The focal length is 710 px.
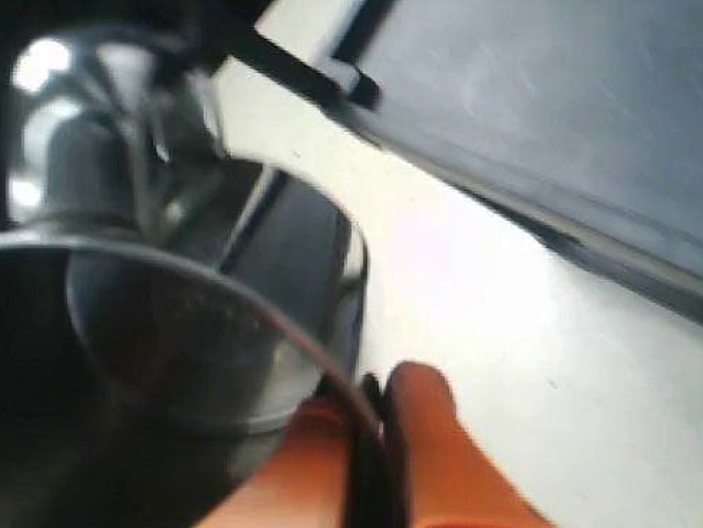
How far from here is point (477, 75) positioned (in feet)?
0.829

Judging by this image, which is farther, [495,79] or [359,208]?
[359,208]

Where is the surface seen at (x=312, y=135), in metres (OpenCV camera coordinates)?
(-0.032, -0.106, 0.580)

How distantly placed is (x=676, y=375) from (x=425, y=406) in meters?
0.245

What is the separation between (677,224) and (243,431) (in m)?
0.124

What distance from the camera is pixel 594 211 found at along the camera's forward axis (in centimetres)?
20.2

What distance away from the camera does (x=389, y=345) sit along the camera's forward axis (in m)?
0.443

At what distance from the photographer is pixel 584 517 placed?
12.66 inches

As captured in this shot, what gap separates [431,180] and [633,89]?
0.257 meters

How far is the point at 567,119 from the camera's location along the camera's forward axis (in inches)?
8.62

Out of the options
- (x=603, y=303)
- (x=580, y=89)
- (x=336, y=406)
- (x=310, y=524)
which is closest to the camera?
(x=310, y=524)

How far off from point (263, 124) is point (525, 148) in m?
0.449

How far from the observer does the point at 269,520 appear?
0.074 m

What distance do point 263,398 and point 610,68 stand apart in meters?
0.144

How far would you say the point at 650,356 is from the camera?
1.051 ft

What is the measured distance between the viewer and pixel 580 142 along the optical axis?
0.698 ft

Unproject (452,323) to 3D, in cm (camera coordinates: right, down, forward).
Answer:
(5.9, 3.5, 41.2)

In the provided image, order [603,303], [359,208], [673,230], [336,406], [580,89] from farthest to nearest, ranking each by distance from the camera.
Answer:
1. [359,208]
2. [603,303]
3. [580,89]
4. [673,230]
5. [336,406]

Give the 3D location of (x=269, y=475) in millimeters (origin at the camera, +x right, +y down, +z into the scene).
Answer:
(-10, 25, 84)

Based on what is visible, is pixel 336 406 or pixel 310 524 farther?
pixel 336 406

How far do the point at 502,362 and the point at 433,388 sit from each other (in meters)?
0.277

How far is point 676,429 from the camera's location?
0.996 feet

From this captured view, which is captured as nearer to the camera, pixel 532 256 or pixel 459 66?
pixel 459 66
